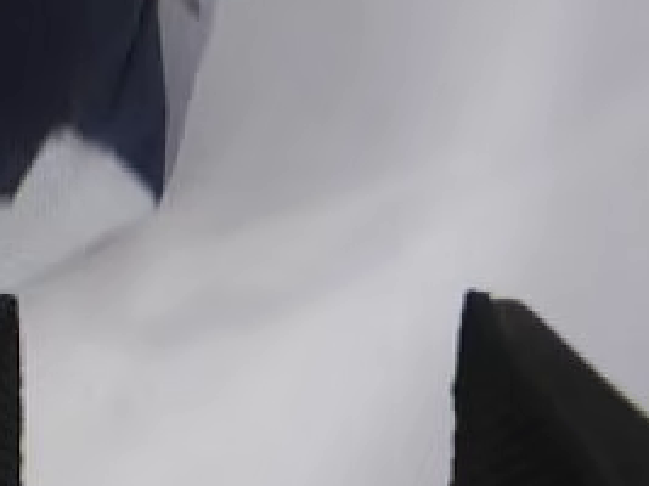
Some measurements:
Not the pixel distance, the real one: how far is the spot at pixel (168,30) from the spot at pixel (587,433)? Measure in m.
I get 0.316 m.
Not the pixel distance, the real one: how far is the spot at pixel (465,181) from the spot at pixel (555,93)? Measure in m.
I get 0.042 m.
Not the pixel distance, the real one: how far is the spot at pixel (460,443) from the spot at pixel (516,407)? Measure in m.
I get 0.021 m.
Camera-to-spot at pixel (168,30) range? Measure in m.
Somewhere near 0.389 m.
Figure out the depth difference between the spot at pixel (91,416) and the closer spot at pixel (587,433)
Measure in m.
0.288 m, approximately.
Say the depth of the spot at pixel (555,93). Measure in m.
The camera is 0.395 m from the spot at pixel (555,93).
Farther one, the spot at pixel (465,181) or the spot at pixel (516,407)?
the spot at pixel (465,181)
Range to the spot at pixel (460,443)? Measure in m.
I'd say 0.120 m.
